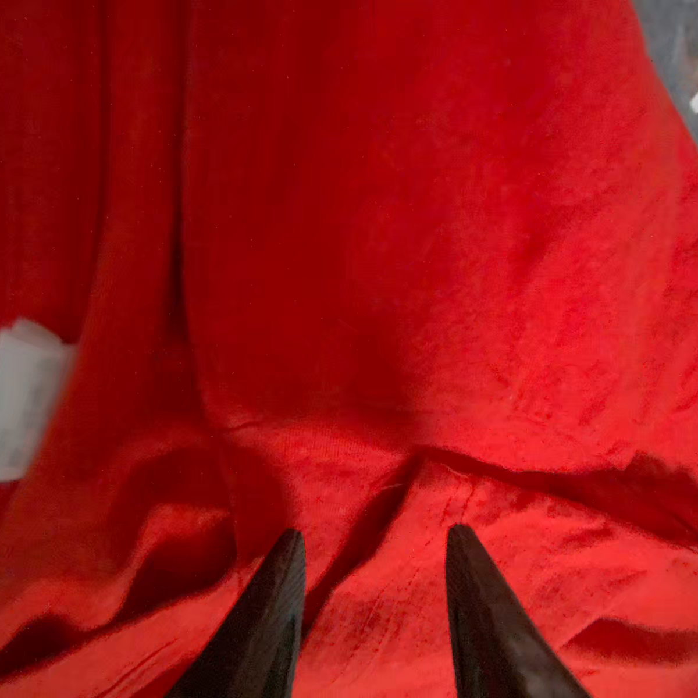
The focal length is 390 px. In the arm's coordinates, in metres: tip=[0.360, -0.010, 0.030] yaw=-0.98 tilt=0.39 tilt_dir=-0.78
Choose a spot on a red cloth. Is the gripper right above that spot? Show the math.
Red cloth: pixel (378, 238)
Where the gripper would land: (354, 519)
Error right in the image ≈ 0.006 m
Error up in the image ≈ 0.070 m
Image right, in the arm's axes = (cos(yaw), sin(yaw)) = (cos(-0.98), sin(-0.98)) = (0.557, -0.830)
Image up, in the arm's axes = (-sin(yaw), cos(yaw)) = (0.830, 0.557)
Move = error right * image right + error up * image up = 0.006 * (0.557, -0.830) + 0.070 * (0.830, 0.557) = (0.061, 0.034) m
Target = tip + move = (0.360, -0.010) + (0.061, 0.034) = (0.421, 0.024) m
Length of the move = sqrt(0.061^2 + 0.034^2) = 0.070 m
Lined up (within 0.02 m)? 0.070 >= 0.02, so no
